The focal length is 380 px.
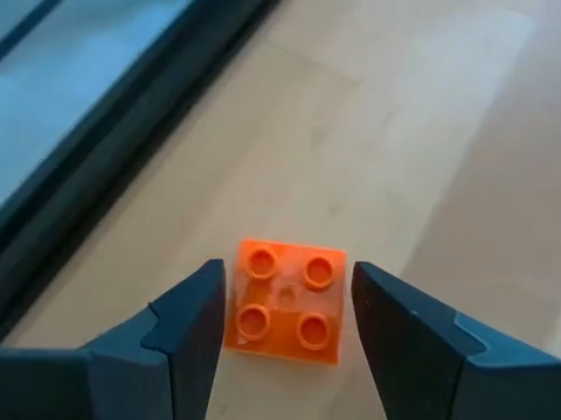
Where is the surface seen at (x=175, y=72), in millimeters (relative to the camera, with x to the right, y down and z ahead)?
(-41, -54, 146)

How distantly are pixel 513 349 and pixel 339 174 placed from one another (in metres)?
0.085

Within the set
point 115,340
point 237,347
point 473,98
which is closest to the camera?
point 115,340

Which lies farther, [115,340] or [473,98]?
[473,98]

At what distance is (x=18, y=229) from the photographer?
119 mm

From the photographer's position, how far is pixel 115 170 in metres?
0.134

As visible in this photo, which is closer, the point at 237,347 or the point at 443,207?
the point at 237,347

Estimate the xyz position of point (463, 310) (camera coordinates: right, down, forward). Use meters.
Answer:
(0.057, 0.031, 0.121)

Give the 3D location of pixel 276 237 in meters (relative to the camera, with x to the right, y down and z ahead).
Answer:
(-0.002, 0.009, 0.130)

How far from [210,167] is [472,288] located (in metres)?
0.098

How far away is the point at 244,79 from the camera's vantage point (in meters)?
0.155

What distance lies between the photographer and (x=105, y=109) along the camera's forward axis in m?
0.135

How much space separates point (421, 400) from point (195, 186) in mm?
98

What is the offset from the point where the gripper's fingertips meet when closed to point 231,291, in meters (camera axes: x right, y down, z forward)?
(-0.018, 0.004, 0.003)

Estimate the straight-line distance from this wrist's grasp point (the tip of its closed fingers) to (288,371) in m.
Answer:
0.030

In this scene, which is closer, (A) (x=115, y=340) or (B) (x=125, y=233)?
(A) (x=115, y=340)

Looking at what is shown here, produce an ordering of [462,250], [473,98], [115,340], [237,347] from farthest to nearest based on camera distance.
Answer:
[473,98] → [462,250] → [237,347] → [115,340]

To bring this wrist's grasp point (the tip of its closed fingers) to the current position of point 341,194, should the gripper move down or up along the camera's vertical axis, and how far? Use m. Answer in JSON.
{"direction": "up", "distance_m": 0.026}

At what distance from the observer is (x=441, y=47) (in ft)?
0.526

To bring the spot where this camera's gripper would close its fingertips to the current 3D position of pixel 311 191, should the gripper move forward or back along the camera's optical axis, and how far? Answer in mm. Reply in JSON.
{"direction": "forward", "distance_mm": 27}

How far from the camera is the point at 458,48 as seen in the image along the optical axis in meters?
0.160

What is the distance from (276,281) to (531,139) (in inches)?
4.29

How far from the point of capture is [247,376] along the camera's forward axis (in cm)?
11.4

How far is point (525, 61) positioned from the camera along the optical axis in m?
0.157

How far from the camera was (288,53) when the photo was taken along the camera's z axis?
0.526ft

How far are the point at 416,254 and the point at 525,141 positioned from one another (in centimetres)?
6.2

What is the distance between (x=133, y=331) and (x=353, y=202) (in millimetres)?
91
